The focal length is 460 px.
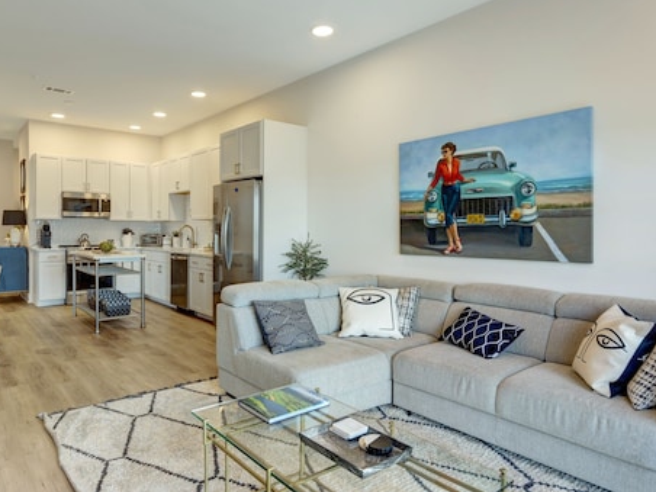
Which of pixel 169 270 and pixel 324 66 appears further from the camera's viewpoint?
pixel 169 270

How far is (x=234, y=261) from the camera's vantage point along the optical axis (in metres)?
4.91

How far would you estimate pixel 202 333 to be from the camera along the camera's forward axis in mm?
5112

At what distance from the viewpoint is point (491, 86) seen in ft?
11.1

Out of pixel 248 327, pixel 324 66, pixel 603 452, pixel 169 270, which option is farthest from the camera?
pixel 169 270

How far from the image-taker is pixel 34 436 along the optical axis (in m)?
2.59

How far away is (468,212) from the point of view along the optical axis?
11.7ft

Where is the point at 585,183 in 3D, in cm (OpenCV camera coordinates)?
(155, -39, 297)

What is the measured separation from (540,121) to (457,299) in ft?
4.34

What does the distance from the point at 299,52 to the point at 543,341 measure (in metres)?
3.03

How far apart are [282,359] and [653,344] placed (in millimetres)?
1913

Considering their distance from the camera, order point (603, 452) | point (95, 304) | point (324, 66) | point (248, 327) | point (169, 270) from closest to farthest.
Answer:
point (603, 452) < point (248, 327) < point (324, 66) < point (95, 304) < point (169, 270)

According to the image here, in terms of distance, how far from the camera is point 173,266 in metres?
6.33

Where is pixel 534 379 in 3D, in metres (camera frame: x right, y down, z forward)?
(1.06, 0.69, 2.56)

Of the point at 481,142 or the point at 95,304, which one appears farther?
the point at 95,304

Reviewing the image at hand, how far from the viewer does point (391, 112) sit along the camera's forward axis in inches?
159

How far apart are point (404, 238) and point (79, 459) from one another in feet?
9.05

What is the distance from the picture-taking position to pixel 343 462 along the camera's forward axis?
1758mm

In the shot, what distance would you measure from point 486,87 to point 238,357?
259 centimetres

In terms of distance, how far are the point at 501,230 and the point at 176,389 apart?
8.50ft

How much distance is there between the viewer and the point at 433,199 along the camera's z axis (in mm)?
3748

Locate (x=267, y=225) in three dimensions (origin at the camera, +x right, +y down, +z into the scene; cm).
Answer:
(-61, -21, 460)

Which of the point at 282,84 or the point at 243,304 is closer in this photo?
the point at 243,304
